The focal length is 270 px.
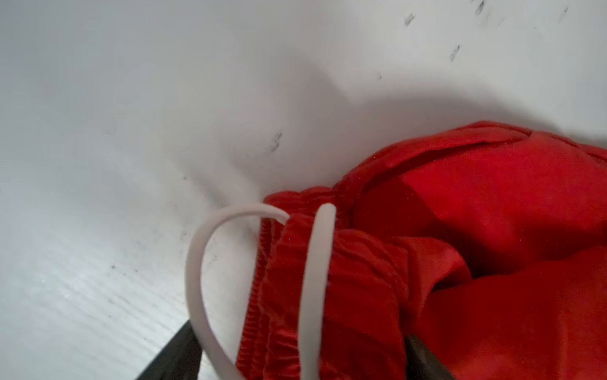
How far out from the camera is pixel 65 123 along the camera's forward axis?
104 millimetres

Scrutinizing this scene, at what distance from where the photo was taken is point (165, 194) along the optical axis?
12.2 cm

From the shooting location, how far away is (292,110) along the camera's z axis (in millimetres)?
139

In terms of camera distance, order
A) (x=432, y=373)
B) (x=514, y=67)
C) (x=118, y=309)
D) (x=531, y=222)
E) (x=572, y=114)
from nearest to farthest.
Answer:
(x=432, y=373)
(x=118, y=309)
(x=531, y=222)
(x=514, y=67)
(x=572, y=114)

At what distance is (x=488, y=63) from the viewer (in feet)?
0.614

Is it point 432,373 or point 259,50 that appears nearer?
point 432,373

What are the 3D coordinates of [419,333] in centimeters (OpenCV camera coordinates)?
(4.4, 5.1, 10.9)

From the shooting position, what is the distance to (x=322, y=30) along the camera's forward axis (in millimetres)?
139

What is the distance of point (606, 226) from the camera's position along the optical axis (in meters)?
0.158

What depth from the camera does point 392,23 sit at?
0.508 ft

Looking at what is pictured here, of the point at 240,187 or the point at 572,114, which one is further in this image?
the point at 572,114

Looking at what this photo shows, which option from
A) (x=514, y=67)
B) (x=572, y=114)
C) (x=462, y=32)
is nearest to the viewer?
(x=462, y=32)

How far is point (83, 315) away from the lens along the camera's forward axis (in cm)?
11.6

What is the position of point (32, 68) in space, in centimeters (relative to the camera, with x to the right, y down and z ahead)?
(-10.4, -4.3, 9.8)

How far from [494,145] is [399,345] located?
121mm

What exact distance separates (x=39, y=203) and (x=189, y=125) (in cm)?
6.5

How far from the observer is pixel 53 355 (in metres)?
0.114

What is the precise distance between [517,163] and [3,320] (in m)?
0.242

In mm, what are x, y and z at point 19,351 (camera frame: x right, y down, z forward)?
(-116, 61, 109)

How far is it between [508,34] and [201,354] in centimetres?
25.5

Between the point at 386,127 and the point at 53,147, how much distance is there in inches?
6.34

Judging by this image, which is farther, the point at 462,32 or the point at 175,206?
the point at 462,32

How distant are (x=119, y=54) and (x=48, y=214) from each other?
0.222 ft
